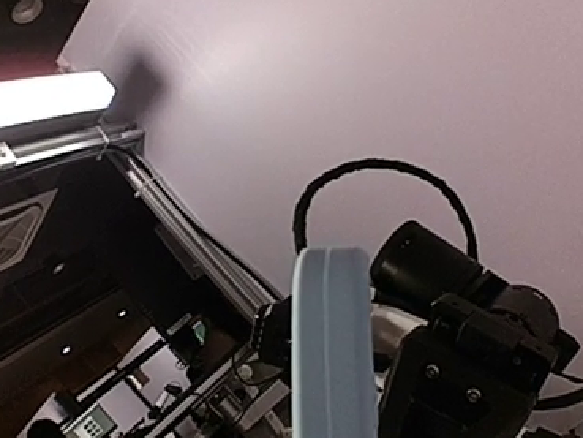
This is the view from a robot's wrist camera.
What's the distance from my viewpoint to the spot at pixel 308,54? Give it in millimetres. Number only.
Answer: 640
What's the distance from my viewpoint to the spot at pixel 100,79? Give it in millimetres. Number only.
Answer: 667
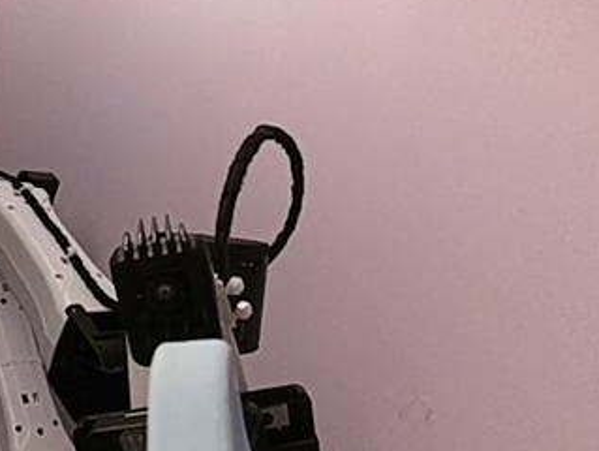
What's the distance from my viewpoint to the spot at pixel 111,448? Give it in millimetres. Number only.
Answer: 234
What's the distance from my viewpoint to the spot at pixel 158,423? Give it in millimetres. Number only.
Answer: 83
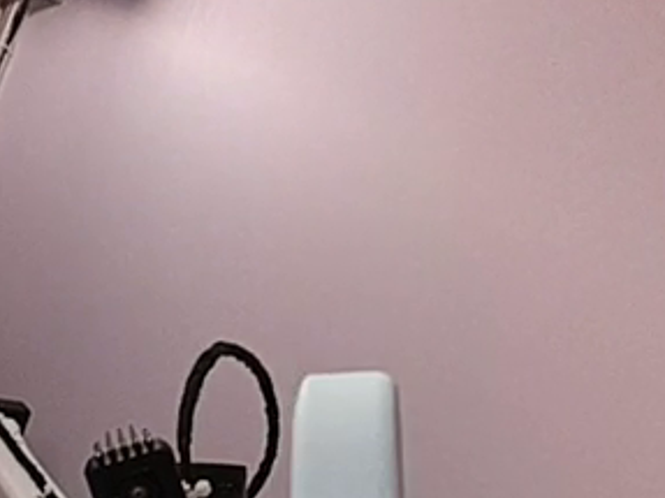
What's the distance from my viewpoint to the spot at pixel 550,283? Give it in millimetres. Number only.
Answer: 722
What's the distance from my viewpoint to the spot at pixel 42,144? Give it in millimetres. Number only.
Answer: 708
